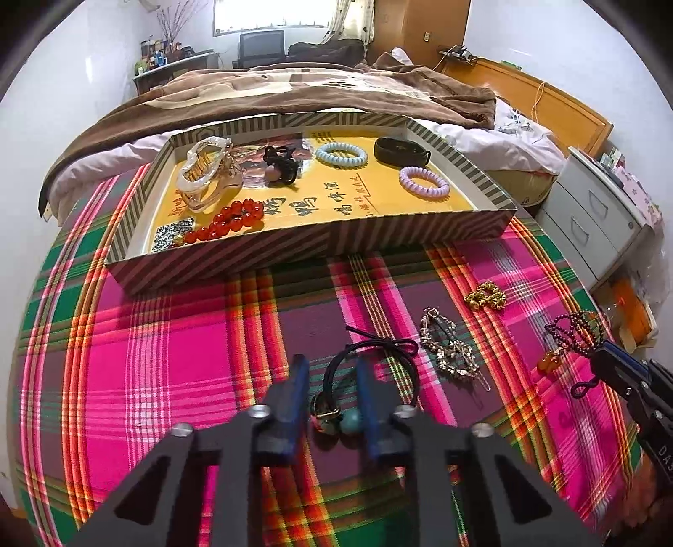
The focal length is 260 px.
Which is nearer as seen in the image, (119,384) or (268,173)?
(119,384)

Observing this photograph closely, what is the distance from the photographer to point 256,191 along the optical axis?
0.207 metres

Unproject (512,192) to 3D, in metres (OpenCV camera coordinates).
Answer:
(0.647, -0.368, 0.720)

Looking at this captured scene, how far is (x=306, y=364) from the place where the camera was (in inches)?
4.61

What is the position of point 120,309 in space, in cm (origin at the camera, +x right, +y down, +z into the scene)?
(-14.9, 1.1, 13.6)

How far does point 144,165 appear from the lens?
255mm

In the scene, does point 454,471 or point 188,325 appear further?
point 188,325

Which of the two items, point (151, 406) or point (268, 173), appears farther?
point (268, 173)

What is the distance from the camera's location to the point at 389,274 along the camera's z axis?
0.553 ft

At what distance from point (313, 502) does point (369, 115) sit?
0.399 m

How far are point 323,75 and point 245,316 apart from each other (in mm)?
1358

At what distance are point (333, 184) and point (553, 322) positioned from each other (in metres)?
0.228

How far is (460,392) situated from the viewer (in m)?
0.125

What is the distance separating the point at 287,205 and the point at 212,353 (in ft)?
0.421

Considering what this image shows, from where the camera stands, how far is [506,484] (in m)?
0.046

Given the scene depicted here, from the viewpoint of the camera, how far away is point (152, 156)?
0.422m

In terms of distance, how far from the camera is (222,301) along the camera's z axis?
5.82 inches
